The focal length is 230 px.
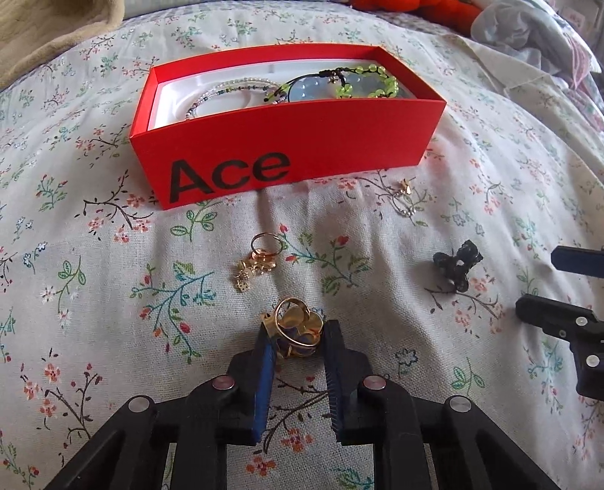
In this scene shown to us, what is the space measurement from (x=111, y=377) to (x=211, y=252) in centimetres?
8.3

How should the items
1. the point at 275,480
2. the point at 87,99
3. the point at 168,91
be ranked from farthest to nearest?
the point at 87,99 > the point at 168,91 > the point at 275,480

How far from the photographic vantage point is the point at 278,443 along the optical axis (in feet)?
0.302

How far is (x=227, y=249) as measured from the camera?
0.464 ft

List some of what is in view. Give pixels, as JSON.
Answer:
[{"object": "chunky gold ring", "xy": [298, 328]}, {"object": "gold charm ring", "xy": [261, 259]}]

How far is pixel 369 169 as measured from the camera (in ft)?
0.581

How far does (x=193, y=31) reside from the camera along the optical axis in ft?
0.936

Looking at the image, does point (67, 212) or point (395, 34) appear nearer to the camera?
point (67, 212)

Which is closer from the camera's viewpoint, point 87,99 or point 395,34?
point 87,99

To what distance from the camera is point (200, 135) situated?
0.386ft

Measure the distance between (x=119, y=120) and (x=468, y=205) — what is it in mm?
299

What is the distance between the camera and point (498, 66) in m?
0.337

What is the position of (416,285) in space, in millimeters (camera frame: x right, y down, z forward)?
(57, 16, 130)

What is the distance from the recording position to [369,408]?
0.231 ft

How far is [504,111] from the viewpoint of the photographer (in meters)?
0.276

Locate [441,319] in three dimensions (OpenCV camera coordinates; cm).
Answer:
(6.8, 3.2, 12.1)

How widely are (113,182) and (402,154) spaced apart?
0.644 feet

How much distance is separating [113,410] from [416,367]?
0.137 meters
